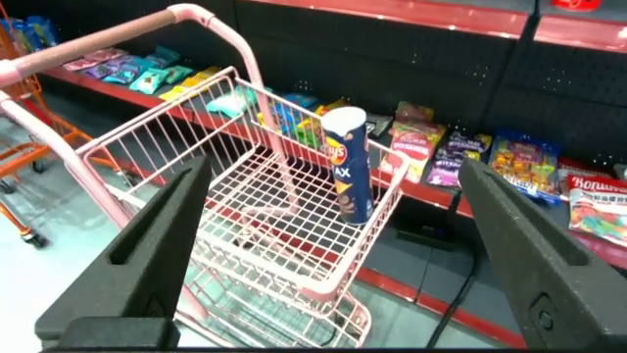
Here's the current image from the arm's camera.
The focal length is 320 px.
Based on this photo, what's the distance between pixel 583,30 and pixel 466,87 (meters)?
0.416 m
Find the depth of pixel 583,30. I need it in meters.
0.477 m
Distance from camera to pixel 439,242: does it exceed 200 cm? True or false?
false
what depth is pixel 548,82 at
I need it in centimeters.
79.7 cm
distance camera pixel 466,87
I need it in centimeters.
89.0 cm
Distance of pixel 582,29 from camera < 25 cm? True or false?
false
